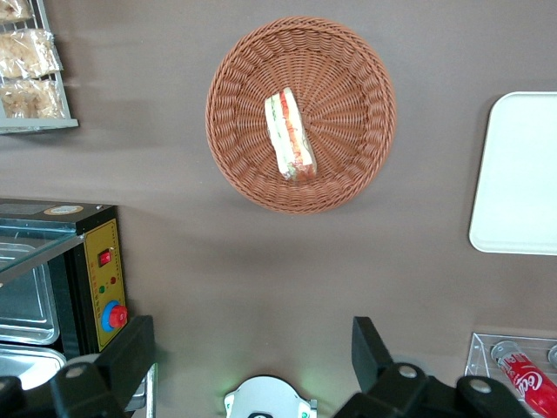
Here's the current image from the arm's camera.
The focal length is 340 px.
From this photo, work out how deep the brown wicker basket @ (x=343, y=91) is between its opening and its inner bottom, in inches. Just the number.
1.9

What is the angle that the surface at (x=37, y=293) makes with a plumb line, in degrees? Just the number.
86

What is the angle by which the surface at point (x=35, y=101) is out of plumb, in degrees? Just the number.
71

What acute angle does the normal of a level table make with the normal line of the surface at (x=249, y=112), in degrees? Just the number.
8

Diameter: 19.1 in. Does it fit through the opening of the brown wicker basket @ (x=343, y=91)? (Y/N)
N

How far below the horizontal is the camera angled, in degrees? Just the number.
73

